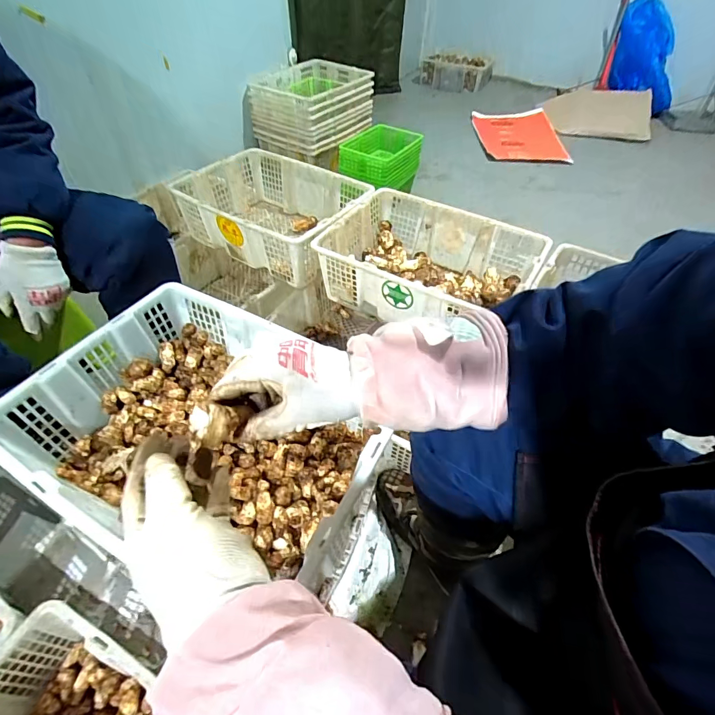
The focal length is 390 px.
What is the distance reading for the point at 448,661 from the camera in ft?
0.954

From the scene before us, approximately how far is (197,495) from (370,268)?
0.634 metres

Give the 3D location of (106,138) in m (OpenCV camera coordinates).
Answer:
(-0.903, -0.788, 1.407)

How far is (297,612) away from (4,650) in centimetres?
60.3

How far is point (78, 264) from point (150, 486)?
583 millimetres

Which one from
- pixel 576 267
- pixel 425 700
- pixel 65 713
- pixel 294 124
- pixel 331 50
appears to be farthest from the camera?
pixel 331 50

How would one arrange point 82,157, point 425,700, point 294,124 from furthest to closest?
point 294,124
point 82,157
point 425,700

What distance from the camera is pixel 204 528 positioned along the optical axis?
0.810ft

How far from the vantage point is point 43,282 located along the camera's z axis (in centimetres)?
63.3

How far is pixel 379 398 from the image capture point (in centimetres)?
32.9

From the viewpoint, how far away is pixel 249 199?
137.1 cm

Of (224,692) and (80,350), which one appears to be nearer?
(224,692)

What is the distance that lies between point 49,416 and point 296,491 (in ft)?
1.247

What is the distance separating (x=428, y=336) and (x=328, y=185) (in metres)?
1.022

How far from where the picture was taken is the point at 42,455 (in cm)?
57.1

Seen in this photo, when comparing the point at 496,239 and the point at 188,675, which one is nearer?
the point at 188,675

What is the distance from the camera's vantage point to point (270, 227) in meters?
1.286

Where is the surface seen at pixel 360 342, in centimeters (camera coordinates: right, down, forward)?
(0.3, -1.3, 34.3)

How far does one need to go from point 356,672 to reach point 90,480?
57.5 cm

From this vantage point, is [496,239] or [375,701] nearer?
[375,701]

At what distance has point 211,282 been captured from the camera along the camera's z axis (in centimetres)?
136.2

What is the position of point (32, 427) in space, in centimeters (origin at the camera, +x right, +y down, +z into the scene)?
(-46.6, 10.0, 55.9)

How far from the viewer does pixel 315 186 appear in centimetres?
120.6
